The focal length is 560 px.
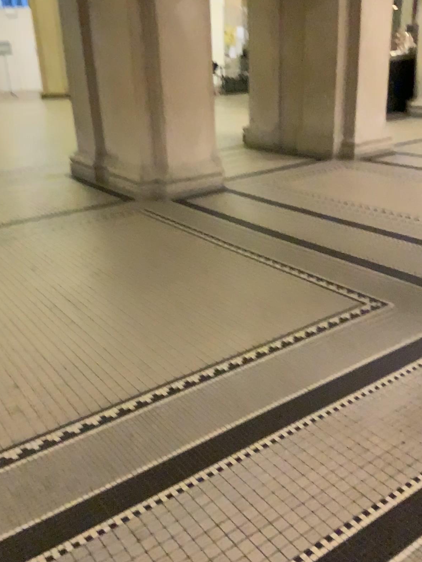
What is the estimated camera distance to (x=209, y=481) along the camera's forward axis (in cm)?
187

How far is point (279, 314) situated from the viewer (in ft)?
9.81

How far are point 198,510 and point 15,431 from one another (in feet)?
2.72

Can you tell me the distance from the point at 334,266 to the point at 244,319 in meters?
0.93

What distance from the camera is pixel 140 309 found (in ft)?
10.3

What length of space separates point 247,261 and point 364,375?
149 centimetres

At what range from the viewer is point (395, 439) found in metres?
2.03

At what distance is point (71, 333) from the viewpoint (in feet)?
9.51

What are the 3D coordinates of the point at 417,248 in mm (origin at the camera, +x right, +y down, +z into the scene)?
(1410, -225, 3874)

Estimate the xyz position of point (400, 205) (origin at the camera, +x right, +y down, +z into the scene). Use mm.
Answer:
(1608, -637, 4780)

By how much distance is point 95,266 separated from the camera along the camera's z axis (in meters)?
3.79

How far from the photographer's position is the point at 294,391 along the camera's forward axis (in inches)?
92.0

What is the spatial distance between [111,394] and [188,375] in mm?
347

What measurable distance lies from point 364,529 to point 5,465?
1.22 m

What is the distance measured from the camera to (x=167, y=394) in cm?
237

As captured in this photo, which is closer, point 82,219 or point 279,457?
point 279,457

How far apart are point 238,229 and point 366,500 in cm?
283

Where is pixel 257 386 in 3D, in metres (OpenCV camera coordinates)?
(0.20, 0.45, 2.39)

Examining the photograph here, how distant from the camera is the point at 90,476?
1.91 meters
